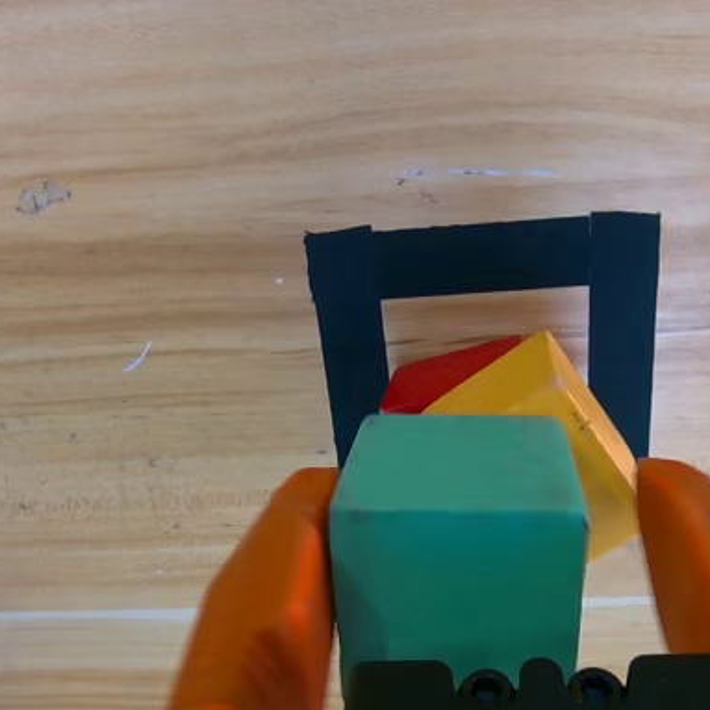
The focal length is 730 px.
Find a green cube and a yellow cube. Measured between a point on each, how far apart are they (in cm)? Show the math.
Green cube: at (458, 514), depth ≈ 10.9 cm
Yellow cube: at (532, 379), depth ≈ 15.2 cm
Offset in the image plane ≈ 2.9 cm
Depth offset = 15.2 − 10.9 = 4.3 cm
Total distance = √(offset in the image plane² + depth offset²) = √(2.9² + 4.3²) = 5.2 cm
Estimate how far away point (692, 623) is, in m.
0.112
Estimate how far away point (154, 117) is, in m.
0.202
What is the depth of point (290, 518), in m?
0.117
